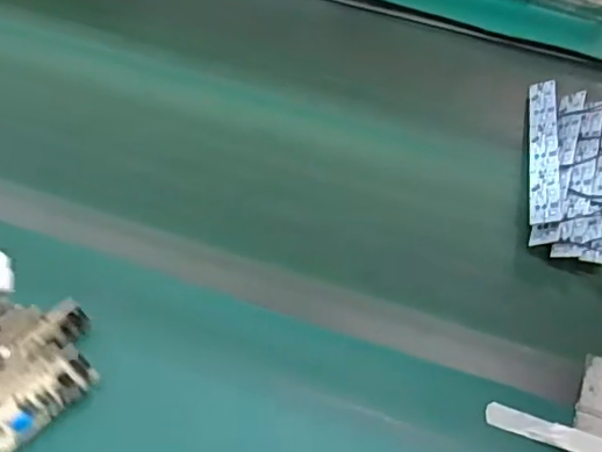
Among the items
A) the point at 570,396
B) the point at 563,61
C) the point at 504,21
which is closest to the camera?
the point at 570,396

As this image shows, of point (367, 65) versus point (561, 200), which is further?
point (367, 65)

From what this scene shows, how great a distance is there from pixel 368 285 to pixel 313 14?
0.367m

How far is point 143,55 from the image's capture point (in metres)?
0.698

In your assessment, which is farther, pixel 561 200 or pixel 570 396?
pixel 561 200

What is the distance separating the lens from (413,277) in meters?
0.482

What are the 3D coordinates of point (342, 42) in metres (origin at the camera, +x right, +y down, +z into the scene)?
(0.046, -0.190, 0.698)

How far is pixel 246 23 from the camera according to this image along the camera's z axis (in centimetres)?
72.3

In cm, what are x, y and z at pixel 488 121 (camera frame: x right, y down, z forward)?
(17.6, -9.8, 60.2)

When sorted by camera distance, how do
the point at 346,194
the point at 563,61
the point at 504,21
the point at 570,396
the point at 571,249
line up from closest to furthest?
the point at 570,396
the point at 571,249
the point at 346,194
the point at 563,61
the point at 504,21

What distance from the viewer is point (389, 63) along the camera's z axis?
2.204ft

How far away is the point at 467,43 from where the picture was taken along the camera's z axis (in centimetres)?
67.6

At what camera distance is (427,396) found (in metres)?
0.411

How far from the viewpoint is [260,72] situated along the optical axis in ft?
2.229

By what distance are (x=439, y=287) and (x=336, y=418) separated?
0.423 feet

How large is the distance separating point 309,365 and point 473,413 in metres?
0.110

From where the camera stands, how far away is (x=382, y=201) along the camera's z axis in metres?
0.529

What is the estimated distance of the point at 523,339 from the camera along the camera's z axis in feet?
1.459

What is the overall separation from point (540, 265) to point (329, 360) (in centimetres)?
18.6

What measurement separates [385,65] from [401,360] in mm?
348

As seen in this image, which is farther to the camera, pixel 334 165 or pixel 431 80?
pixel 431 80

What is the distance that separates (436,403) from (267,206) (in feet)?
0.690

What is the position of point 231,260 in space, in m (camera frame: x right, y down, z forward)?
(-0.047, 0.026, 0.500)
